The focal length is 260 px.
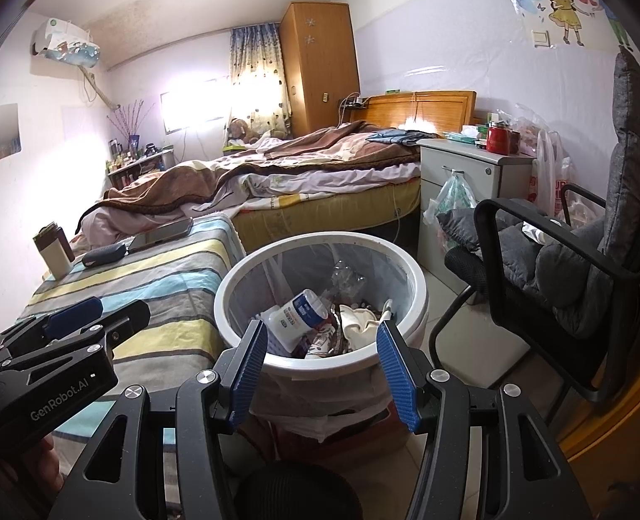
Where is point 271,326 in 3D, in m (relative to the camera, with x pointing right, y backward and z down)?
(-0.060, -0.307, 0.081)

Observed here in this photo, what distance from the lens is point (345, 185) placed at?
3.197 ft

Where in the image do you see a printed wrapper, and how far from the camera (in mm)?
(326, 341), 293 mm

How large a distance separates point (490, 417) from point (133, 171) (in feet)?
10.173

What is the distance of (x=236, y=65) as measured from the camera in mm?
2150

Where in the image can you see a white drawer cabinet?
(464, 170)

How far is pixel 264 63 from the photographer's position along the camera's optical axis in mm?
2227

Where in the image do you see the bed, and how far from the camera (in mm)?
(305,170), 1046 mm

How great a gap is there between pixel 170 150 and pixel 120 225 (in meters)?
2.040

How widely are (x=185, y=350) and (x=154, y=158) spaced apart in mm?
2760

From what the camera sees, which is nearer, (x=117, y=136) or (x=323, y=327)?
(x=323, y=327)

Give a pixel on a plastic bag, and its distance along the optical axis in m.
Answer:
[451,195], 0.769 m

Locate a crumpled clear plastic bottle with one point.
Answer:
(347, 279)

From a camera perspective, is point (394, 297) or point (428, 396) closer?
point (428, 396)

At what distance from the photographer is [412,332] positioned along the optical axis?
0.209 m

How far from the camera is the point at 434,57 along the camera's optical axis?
1.088 m

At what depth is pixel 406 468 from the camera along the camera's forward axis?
442 mm

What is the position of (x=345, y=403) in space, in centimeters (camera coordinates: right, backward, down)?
(2.4, -21.8, 13.6)

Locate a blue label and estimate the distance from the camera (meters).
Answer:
[299, 316], 0.304 meters

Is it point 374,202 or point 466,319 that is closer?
point 466,319

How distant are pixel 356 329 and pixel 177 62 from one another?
3.326 m

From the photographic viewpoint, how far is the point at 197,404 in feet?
0.200

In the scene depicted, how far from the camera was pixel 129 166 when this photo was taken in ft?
6.668
